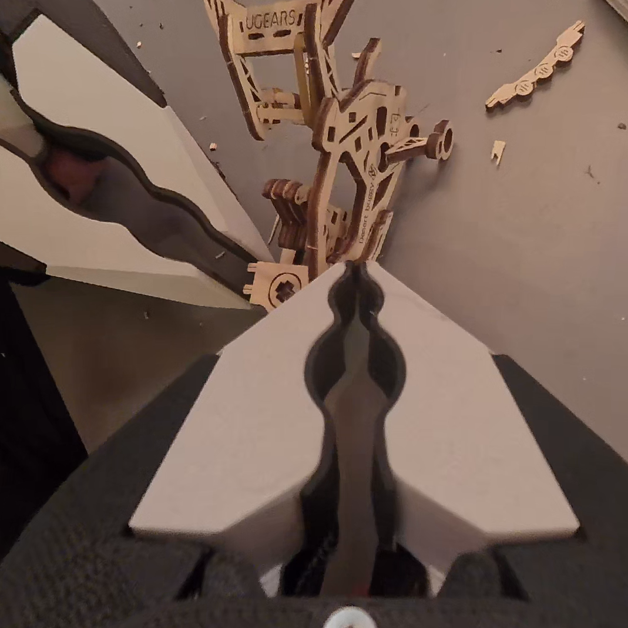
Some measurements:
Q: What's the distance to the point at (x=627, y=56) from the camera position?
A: 5.8in.
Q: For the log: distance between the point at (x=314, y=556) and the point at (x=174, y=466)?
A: 3.6in.
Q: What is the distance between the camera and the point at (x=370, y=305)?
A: 4.8in.
